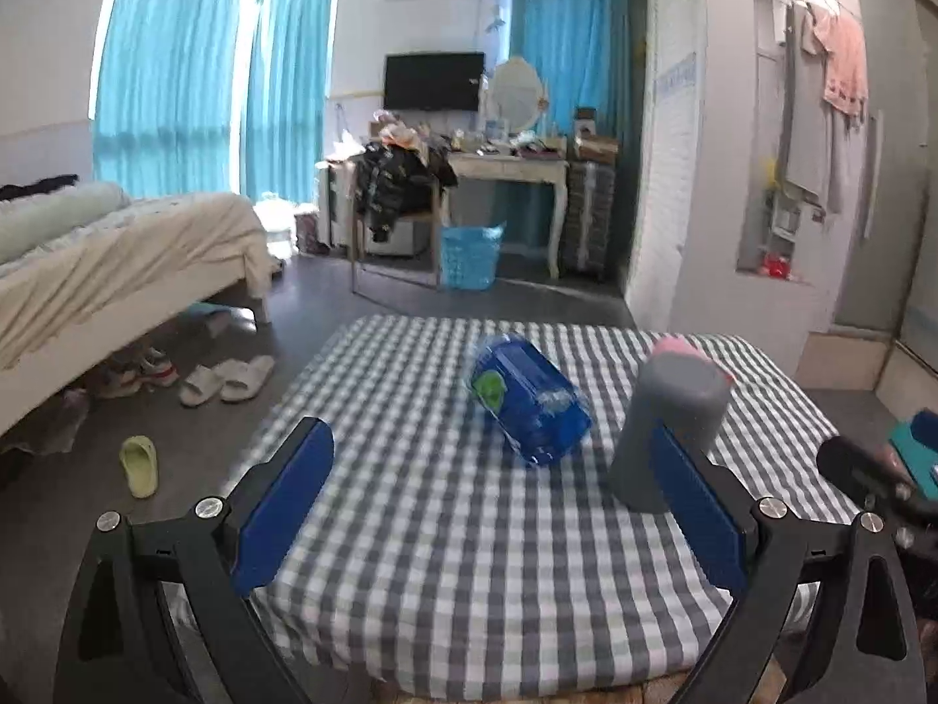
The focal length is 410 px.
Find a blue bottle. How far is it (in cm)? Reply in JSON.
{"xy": [543, 416], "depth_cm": 28.3}
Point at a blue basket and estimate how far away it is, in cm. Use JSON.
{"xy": [469, 249], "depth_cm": 216.0}
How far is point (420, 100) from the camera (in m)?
2.62
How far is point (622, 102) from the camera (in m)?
2.36
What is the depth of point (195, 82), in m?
2.30
